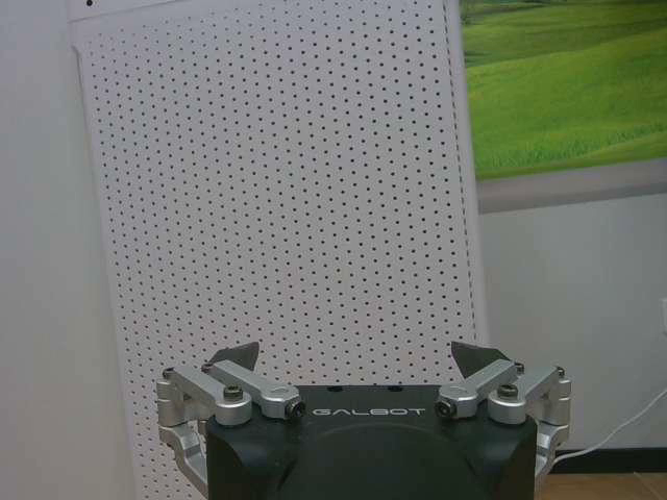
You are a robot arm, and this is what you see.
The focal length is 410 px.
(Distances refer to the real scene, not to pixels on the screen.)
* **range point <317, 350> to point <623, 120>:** 0.958 metres.
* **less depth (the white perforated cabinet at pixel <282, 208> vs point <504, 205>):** The white perforated cabinet at pixel <282, 208>.
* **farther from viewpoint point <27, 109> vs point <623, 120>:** Point <623, 120>.
